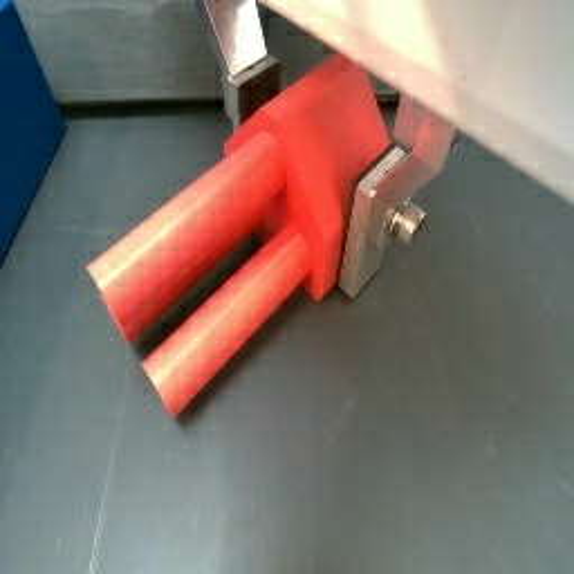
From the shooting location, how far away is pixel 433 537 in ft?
0.32

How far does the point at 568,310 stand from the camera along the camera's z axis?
0.13 meters

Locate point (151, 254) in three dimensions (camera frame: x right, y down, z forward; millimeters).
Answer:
(-38, -8, 103)

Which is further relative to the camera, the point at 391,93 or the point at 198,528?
the point at 391,93

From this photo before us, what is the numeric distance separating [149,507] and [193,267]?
0.06 metres

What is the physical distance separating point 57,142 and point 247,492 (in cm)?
16.8

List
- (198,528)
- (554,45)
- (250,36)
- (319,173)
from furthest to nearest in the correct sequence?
1. (250,36)
2. (319,173)
3. (198,528)
4. (554,45)

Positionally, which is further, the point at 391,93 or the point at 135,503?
the point at 391,93

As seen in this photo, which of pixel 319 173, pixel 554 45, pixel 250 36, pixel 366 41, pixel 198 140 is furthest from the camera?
pixel 198 140

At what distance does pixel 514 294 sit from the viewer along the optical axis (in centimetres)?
13.7

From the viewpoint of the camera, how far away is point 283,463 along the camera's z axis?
0.11m

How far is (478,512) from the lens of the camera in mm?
101

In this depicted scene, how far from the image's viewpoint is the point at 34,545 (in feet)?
0.32

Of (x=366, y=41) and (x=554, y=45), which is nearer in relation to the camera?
(x=554, y=45)

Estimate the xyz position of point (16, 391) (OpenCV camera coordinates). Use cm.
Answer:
(-9.0, 2.6, 11.8)

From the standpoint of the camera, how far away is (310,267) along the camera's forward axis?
0.439 ft

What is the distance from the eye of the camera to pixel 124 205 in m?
0.16

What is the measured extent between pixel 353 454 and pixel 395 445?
1.4 cm

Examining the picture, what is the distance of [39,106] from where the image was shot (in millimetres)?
169

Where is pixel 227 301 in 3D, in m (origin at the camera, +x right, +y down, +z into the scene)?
(-0.017, 0.003, 0.112)

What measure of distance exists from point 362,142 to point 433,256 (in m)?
0.05

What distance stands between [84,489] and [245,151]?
0.09m

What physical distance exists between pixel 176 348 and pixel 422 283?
96 mm
